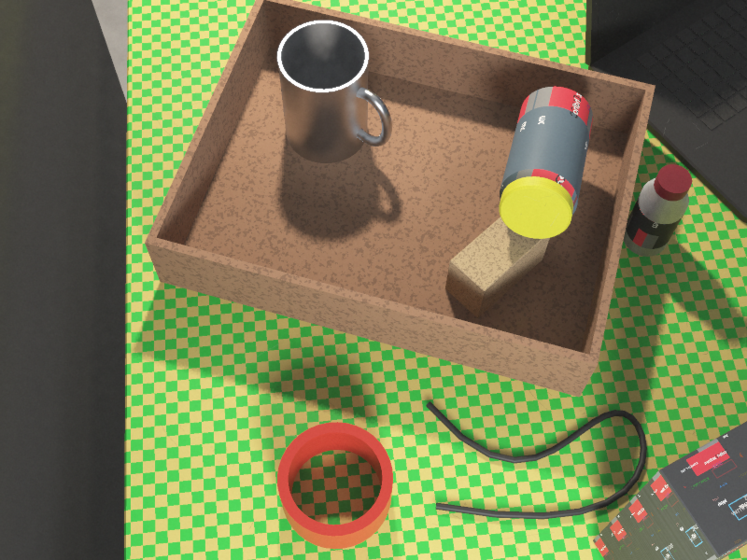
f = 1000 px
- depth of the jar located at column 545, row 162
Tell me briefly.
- Somewhere near 33.5 inches.
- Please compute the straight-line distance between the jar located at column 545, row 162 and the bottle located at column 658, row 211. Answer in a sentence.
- I get 4.7 inches.
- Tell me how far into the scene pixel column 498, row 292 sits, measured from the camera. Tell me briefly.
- Approximately 35.8 inches.
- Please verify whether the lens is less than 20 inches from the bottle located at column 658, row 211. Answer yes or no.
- No.
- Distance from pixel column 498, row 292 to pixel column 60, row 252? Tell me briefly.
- approx 18.5 inches
